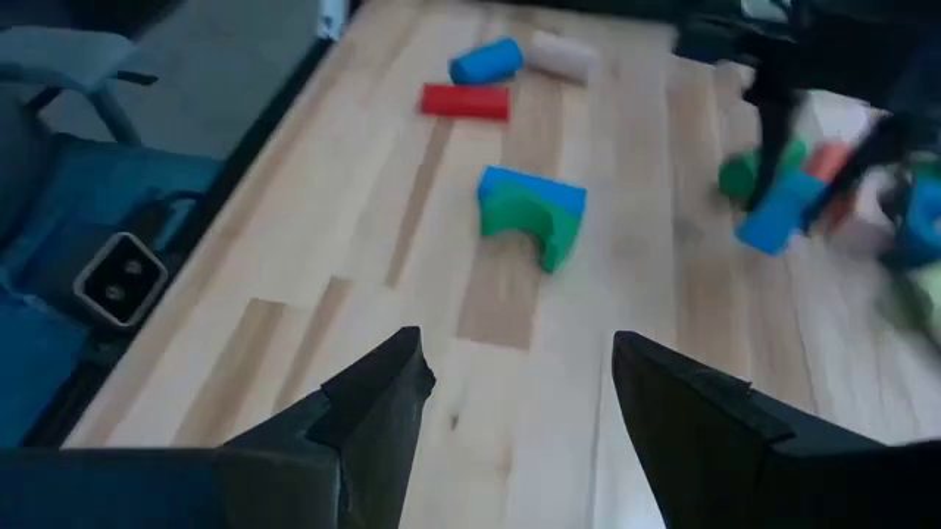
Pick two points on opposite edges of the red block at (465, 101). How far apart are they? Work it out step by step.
True size ≈ 7.4 cm
Endpoints: (421, 100), (509, 103)
Size in the image = √((509 − 421)² + (103 − 100)²) = 88 px
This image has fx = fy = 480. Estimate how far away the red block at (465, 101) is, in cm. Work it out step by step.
Distance = focal length × true size ÷ size in the image = 480 × 7.4 ÷ 88 = 40.4 cm
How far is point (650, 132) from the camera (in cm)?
39.9
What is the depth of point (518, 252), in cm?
32.5
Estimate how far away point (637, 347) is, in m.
0.09
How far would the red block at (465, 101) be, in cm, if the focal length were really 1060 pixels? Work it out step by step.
Distance = focal length × true size ÷ size in the image = 1060 × 7.4 ÷ 88 = 89.1 cm
